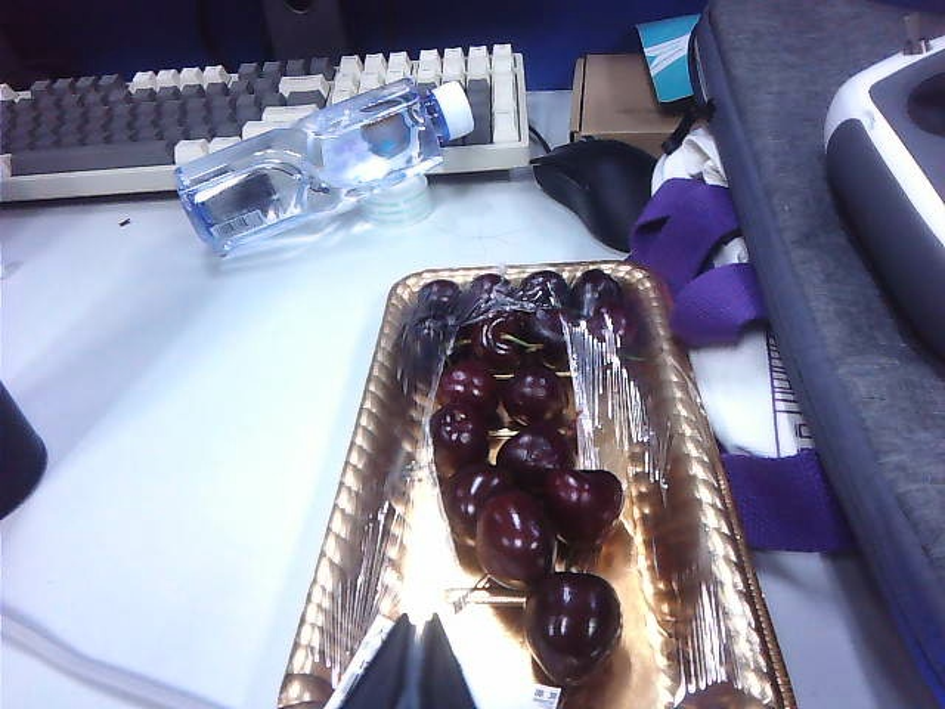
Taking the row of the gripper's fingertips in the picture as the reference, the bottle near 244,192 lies above it.
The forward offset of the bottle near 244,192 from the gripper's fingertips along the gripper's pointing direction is 33 centimetres.
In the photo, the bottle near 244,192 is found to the left of the gripper.
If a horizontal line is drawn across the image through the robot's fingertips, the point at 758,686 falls below it.
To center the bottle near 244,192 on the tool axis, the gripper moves 14 centimetres to the left and 5 centimetres down.
